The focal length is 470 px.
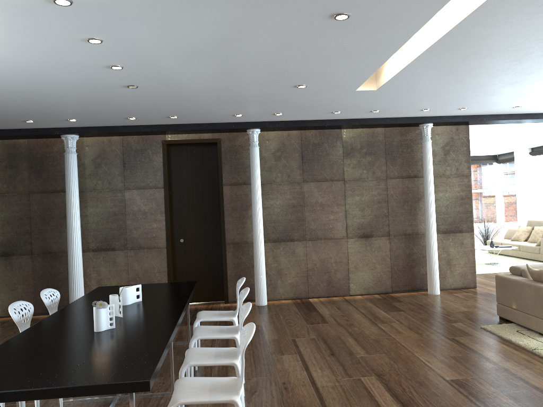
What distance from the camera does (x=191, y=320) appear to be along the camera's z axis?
690 cm

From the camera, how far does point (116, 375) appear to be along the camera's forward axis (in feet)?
8.40

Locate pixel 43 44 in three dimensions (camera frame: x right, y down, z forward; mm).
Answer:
(-1831, -1274, 3773)

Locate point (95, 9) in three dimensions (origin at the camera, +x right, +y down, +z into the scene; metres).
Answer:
(-1.19, -1.31, 3.17)

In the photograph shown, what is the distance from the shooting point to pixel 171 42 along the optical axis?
3859mm

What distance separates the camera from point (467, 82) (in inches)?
222

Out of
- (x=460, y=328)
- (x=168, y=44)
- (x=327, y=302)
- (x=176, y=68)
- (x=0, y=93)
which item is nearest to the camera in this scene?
(x=168, y=44)

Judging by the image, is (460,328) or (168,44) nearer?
(168,44)

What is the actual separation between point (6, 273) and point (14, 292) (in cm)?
34

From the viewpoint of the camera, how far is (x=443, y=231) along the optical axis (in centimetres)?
828

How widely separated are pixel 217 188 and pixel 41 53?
4459 millimetres

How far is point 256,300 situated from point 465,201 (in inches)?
160

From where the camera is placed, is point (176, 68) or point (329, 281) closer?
point (176, 68)

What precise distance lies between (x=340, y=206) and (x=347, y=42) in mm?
4362

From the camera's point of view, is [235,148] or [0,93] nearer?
[0,93]

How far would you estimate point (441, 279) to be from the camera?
27.1 ft

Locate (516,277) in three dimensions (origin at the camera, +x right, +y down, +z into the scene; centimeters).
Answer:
(305, 93, 584)

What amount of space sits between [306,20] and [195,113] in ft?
11.5

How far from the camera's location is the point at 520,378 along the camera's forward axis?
4.14 metres

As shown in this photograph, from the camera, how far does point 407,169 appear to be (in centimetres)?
824

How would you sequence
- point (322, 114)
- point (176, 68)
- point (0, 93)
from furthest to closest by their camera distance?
point (322, 114), point (0, 93), point (176, 68)

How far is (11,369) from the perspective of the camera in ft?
9.05

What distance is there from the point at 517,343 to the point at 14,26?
5561mm
